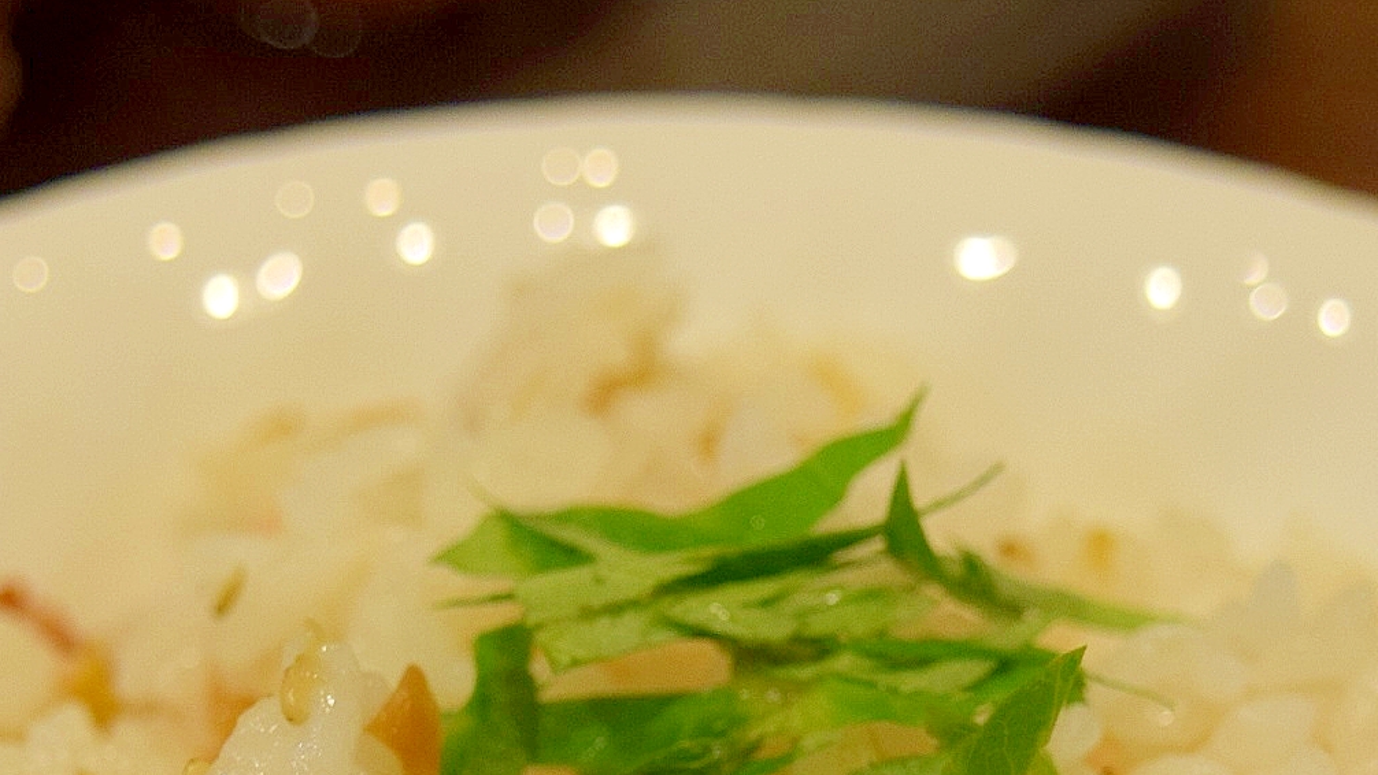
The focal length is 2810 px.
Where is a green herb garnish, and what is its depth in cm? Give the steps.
Position in the image: (767, 701)
Edge pixels: (448, 718), (1145, 622)
Apparent size = √((1145 - 448)² + (718 - 622)²) = 704 px
Real size ≈ 3.9 cm
Distance from the camera = focal length × real size / apparent size = 2810 × 3.9 / 704 = 15.6 cm
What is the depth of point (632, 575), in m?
0.162
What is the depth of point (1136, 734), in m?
0.162
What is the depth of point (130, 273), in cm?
21.0
